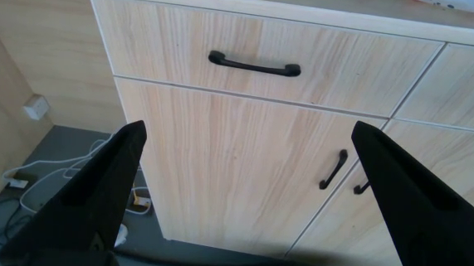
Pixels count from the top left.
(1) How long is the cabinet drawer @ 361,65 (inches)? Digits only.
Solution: 17.4
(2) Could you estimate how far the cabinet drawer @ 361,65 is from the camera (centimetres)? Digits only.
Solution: 37.0
